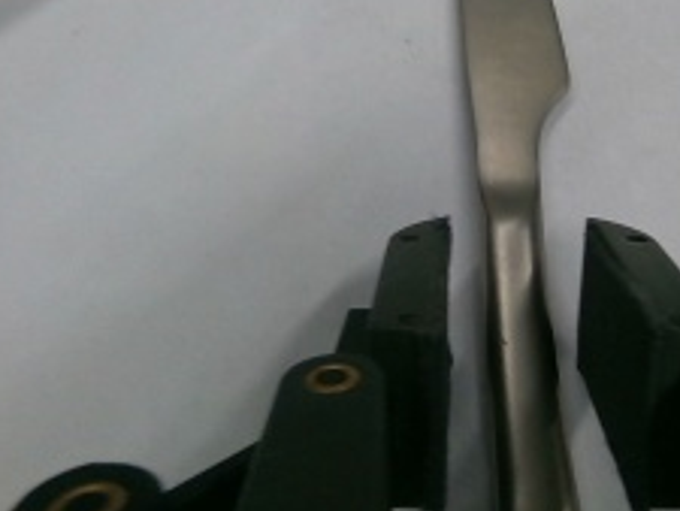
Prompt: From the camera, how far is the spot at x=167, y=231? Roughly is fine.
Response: 5 inches

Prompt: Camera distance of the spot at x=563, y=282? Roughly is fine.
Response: 4 inches

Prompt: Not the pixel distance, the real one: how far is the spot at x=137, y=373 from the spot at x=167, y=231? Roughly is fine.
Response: 1 inch

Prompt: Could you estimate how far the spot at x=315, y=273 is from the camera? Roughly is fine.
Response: 5 inches

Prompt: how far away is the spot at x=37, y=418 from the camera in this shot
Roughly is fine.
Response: 5 inches

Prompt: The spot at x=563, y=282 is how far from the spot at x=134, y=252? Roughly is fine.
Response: 3 inches

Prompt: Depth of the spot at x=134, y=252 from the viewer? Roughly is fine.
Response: 5 inches

